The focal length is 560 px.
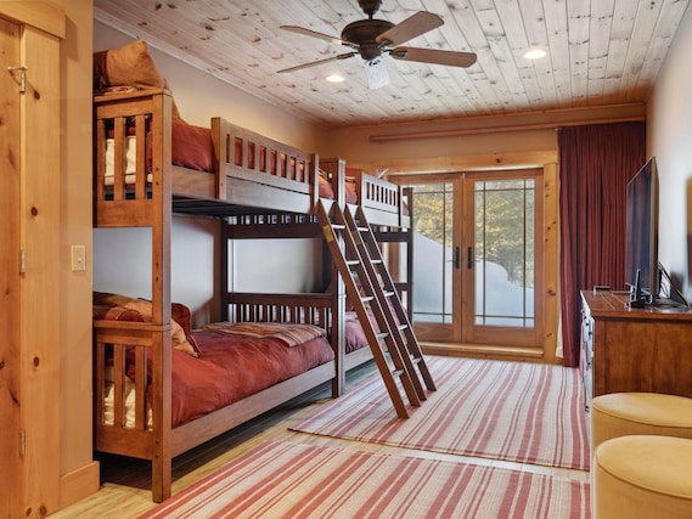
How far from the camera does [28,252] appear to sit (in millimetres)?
2244

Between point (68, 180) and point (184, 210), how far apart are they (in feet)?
5.76

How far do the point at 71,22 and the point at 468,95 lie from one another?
3422 mm

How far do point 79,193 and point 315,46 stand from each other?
1.99 metres

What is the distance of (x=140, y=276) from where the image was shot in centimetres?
359

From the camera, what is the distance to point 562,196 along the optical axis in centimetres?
537

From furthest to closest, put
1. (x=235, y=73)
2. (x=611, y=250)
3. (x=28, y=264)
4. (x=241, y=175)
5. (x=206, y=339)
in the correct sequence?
(x=611, y=250) → (x=235, y=73) → (x=206, y=339) → (x=241, y=175) → (x=28, y=264)

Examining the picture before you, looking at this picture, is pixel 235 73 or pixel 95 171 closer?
pixel 95 171

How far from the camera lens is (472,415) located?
3.73 metres

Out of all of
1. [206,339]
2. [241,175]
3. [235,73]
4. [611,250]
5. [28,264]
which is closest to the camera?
[28,264]

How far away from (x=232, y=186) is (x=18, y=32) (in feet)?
3.79

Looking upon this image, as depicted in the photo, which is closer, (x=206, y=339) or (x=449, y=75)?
(x=206, y=339)

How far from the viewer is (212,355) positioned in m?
3.17

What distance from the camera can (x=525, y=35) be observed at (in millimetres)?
3558

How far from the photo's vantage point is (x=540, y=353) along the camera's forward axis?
5.60 m

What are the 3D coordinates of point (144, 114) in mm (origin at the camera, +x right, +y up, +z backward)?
(-898, 644, -2491)

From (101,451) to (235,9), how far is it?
245cm

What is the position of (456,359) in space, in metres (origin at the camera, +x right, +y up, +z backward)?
(1.14, -1.02, -5.73)

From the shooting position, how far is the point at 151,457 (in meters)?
2.50

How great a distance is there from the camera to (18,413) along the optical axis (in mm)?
2231

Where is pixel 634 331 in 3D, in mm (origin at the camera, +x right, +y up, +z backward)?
(1303, -324, -2515)

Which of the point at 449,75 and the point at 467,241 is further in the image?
the point at 467,241

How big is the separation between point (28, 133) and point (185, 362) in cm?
130
